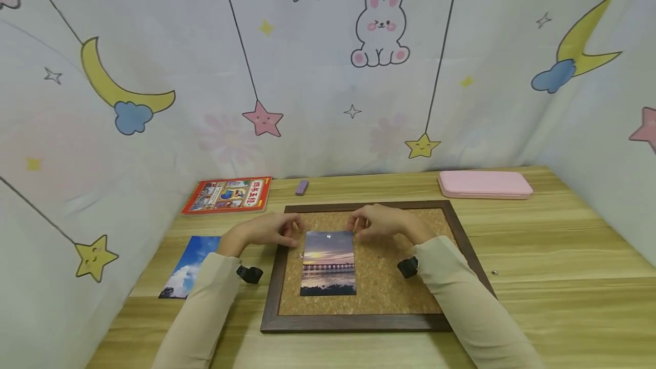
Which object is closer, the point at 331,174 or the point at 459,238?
the point at 459,238

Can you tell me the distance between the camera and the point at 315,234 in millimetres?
556

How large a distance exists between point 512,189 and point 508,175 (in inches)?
2.11

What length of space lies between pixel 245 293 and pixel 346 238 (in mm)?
229

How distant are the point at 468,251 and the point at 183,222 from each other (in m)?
0.641

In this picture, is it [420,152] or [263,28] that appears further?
[420,152]

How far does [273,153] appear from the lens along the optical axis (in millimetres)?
672

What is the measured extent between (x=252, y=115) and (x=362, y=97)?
10.30 inches

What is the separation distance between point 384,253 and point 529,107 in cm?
49.6

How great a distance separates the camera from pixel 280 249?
525 mm

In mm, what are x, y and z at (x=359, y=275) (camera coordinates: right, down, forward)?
(51, 192, 474)

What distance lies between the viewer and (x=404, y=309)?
424 millimetres

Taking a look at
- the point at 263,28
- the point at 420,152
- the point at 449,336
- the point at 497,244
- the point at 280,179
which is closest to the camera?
the point at 449,336

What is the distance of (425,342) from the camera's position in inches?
15.80

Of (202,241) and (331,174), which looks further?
(331,174)

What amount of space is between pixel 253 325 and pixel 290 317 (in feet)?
0.212

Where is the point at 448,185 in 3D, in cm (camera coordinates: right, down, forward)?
(29.1, 0.3, 63.0)

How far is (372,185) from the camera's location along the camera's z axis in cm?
67.1

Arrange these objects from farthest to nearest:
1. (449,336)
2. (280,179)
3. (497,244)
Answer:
(280,179), (497,244), (449,336)

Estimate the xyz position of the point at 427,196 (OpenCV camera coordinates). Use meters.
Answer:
(0.234, 0.033, 0.620)

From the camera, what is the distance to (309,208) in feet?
2.006

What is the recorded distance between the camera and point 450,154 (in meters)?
0.673

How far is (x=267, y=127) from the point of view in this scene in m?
0.612
